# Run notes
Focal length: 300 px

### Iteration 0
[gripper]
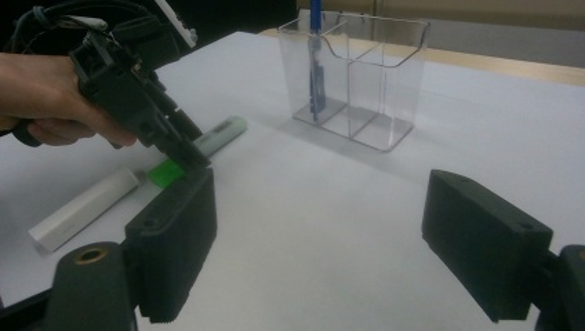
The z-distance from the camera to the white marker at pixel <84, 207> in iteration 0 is 26.1 centimetres.
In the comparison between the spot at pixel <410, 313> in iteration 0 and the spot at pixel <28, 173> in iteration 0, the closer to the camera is the spot at pixel <410, 313> in iteration 0.

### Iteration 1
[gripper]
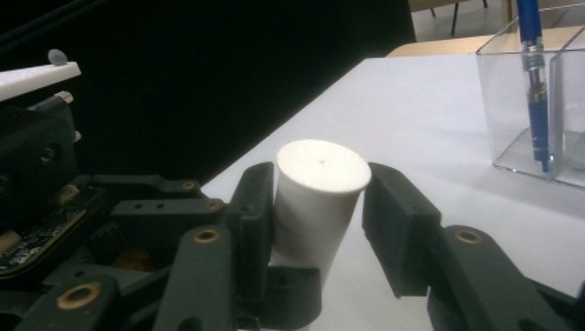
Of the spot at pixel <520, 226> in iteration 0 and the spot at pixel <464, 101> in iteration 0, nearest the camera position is the spot at pixel <520, 226> in iteration 0.
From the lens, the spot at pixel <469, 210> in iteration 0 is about 7.8 centimetres away.
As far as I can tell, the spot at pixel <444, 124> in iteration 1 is 31.9 centimetres from the camera.
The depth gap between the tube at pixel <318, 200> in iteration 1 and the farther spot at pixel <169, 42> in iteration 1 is 74.5 centimetres.
